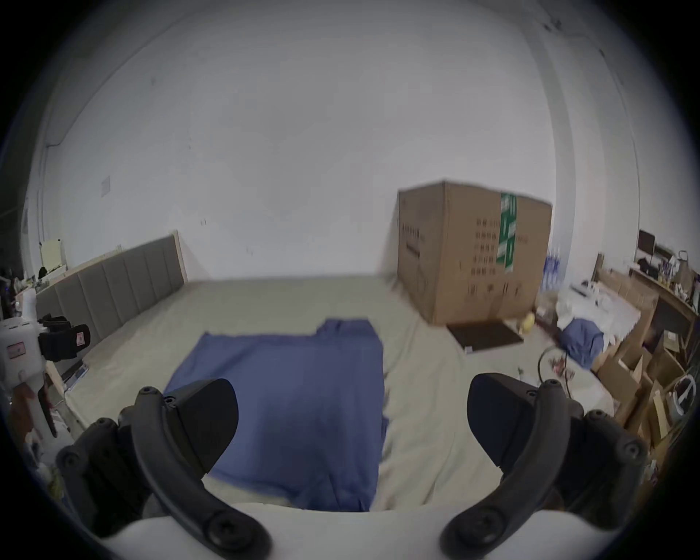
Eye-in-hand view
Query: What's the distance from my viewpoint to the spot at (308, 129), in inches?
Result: 37.7in
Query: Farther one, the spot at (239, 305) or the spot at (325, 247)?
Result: The spot at (325, 247)
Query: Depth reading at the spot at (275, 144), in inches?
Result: 38.6in
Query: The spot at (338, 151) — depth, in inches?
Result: 39.9in
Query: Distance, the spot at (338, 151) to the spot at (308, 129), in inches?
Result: 8.8in
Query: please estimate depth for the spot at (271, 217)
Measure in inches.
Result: 44.7in
